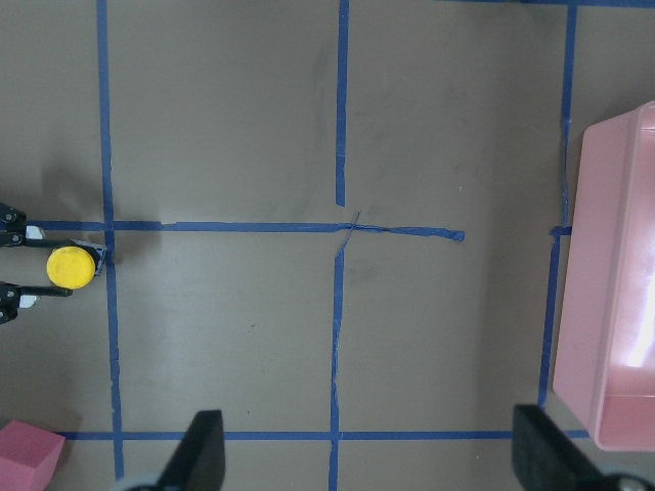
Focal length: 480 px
Quick one: depth of point 130,105?
[A] 487 millimetres
[B] 239 millimetres
[A] 487 millimetres

What's nearer the camera in this picture, point 243,462 or point 594,277?
[A] point 594,277
[B] point 243,462
[A] point 594,277

Point 55,100 — depth?
[A] 484 millimetres
[B] 840 millimetres
[A] 484 millimetres

